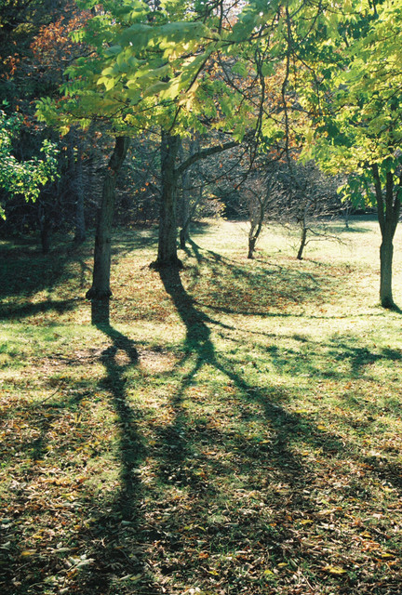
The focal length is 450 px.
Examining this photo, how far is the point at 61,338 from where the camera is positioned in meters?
9.66

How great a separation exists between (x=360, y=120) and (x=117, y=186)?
20.5 meters

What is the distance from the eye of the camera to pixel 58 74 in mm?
15562

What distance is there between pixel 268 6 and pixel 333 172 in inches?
320

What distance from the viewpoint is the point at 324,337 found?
10406 mm

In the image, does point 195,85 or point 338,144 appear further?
point 338,144

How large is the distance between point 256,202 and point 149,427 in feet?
54.6

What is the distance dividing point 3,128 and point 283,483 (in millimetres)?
7296

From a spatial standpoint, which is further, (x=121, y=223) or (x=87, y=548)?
(x=121, y=223)

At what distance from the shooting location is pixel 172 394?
6809mm

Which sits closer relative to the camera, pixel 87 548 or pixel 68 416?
pixel 87 548

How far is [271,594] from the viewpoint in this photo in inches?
124

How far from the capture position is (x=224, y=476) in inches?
180

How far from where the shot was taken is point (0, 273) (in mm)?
17031

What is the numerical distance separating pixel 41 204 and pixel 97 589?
19523mm

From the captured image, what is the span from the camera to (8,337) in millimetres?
9414

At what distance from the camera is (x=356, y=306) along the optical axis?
44.8 feet

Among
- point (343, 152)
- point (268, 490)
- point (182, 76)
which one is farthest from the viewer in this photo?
point (343, 152)

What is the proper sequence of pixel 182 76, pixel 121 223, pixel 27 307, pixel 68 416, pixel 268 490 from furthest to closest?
pixel 121 223
pixel 27 307
pixel 68 416
pixel 268 490
pixel 182 76

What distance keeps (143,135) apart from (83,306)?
30.4 feet

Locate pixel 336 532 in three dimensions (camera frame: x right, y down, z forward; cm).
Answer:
(114, 198, 379)

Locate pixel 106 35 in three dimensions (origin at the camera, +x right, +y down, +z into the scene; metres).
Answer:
(-1.59, -4.41, 7.59)

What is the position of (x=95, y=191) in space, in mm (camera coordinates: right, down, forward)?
(-5563, -5563, 23750)
